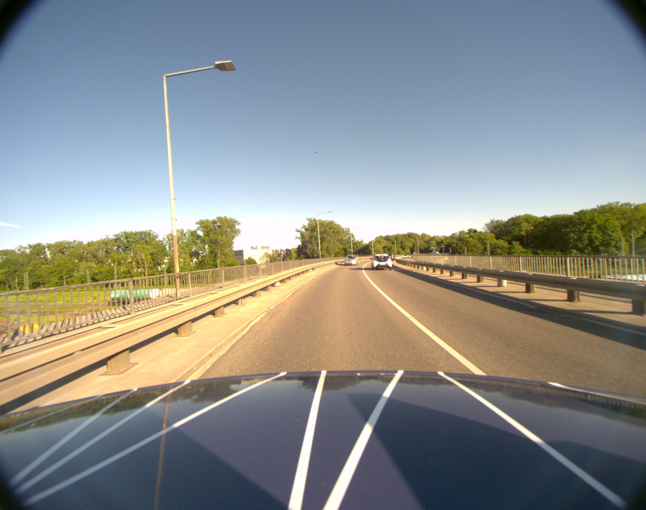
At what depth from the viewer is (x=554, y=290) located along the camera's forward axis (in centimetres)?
614

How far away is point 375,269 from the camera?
19717 mm

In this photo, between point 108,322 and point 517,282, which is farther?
point 517,282

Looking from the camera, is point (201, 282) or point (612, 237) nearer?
point (201, 282)

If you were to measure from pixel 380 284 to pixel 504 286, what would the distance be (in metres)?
4.93

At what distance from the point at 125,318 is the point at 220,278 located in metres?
4.71

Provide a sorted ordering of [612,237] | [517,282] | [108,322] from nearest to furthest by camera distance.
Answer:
[108,322] → [517,282] → [612,237]

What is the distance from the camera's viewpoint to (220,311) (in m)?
5.09

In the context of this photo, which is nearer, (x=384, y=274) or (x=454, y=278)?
(x=454, y=278)

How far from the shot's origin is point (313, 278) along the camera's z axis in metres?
15.8

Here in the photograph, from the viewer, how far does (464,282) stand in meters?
10.7

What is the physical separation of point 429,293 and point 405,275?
21.7ft

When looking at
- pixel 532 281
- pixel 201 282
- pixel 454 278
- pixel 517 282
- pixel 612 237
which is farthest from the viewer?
pixel 612 237

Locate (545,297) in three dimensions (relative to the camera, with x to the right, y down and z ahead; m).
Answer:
(6.72, 1.21, 6.90)

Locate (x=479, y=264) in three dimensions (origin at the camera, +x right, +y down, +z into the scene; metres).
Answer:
(10.07, 0.42, 14.70)

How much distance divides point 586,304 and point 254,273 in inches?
575

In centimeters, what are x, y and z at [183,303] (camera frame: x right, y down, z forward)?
(-504, 166, 815)

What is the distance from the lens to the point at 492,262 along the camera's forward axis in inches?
530

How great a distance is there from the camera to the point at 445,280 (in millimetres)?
11917

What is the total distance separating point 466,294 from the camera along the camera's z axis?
8.56 metres

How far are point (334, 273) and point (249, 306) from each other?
1177 cm

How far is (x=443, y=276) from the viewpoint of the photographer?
1339cm

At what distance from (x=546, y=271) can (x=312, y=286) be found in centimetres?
1050
